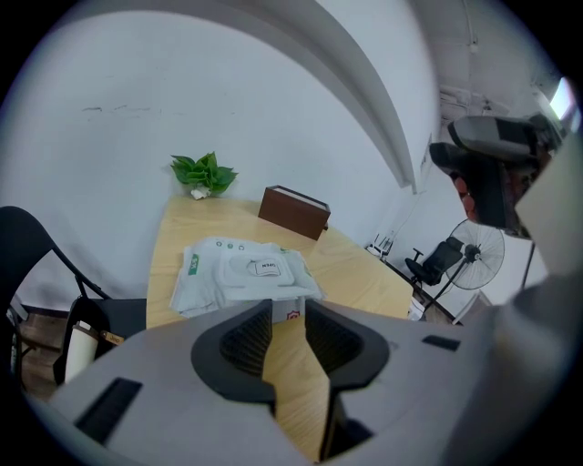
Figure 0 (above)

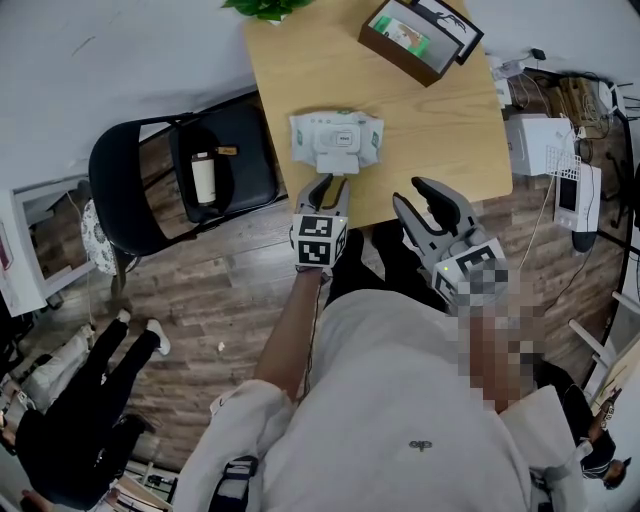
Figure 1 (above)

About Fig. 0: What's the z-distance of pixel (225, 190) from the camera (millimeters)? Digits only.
472

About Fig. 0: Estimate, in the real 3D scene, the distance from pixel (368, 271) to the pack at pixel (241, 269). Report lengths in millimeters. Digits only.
351

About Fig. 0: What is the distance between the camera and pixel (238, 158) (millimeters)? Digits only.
437

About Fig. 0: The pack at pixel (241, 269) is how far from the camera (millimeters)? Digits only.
168

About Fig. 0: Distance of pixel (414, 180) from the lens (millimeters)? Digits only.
1420

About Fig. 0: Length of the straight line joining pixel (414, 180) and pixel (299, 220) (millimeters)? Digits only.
2020

